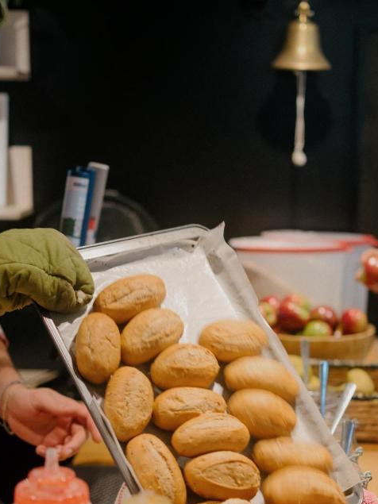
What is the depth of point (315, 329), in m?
2.654
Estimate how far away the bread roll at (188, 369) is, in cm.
106.8
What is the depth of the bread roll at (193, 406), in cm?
103.6
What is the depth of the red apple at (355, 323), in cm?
274.4
